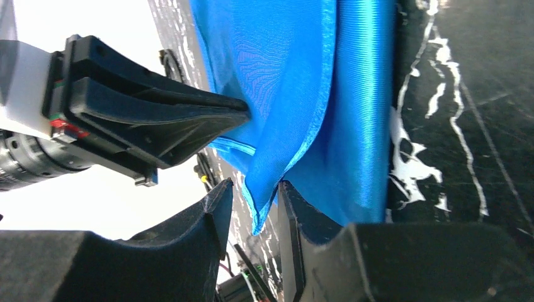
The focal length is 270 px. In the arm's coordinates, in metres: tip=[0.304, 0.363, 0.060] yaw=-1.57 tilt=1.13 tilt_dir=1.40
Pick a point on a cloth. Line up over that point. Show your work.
Cloth: pixel (297, 55)
Where the gripper would land: (303, 167)
Gap right in the picture ≈ -0.019 m
Gap up in the picture ≈ 0.059 m
Picture right, in the arm's axes = (cos(yaw), sin(yaw)) = (cos(-1.57), sin(-1.57)) = (0.001, -1.000)
Picture up, in the arm's axes = (-sin(yaw), cos(yaw)) = (1.000, 0.001)
Move = gap right · picture right + gap up · picture up = -0.019 · (0.001, -1.000) + 0.059 · (1.000, 0.001) = (0.059, 0.019) m
Target = tip + move = (0.304, 0.363) + (0.059, 0.019) = (0.363, 0.382) m
Length of the move = √(0.059² + 0.019²) = 0.062 m
Lined up already (within 0.02 m)? 0.062 ≥ 0.02, so no
